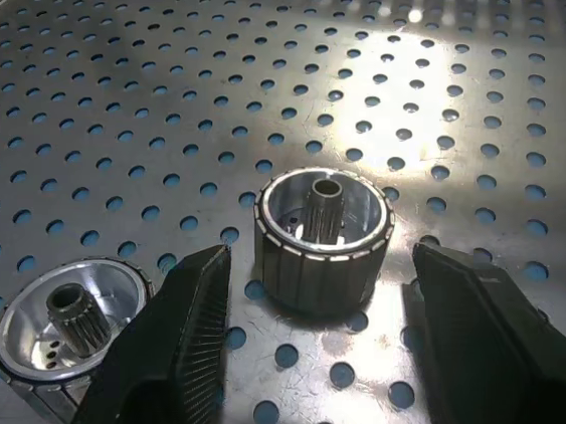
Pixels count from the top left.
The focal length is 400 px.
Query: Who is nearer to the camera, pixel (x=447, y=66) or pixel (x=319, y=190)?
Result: Pixel (x=319, y=190), I think.
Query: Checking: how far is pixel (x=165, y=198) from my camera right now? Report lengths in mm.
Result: Pixel (x=165, y=198) sits about 133 mm away.
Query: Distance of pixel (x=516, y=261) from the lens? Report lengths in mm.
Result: Maybe 111 mm.
